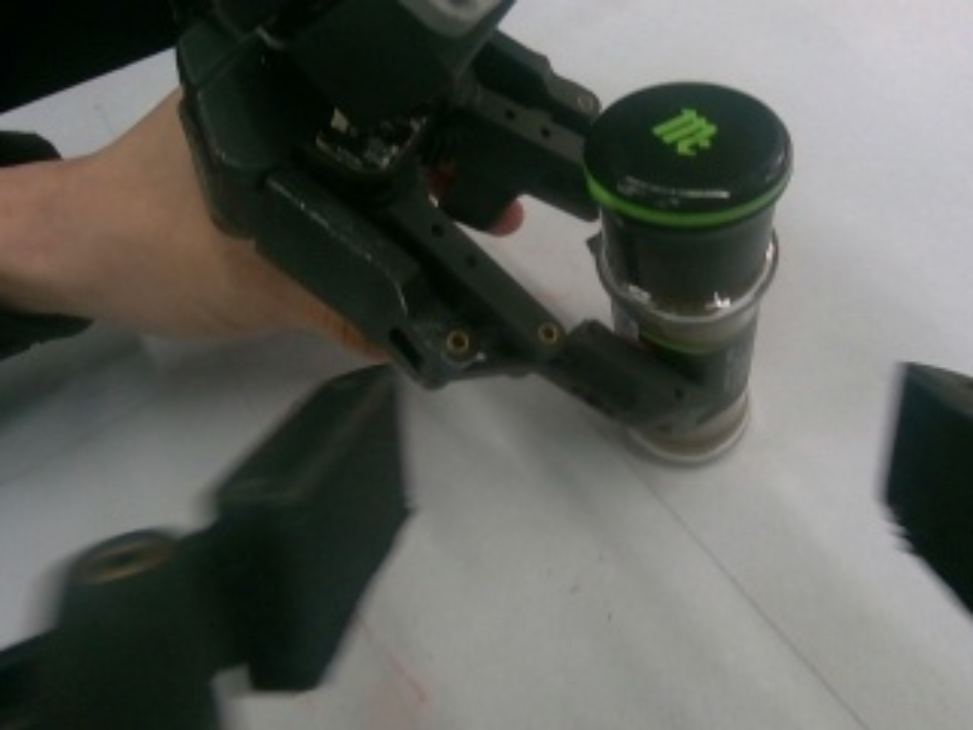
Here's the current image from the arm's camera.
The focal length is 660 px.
Is the black lid more than 5 cm wide, edge to edge?
a) Yes b) No
b
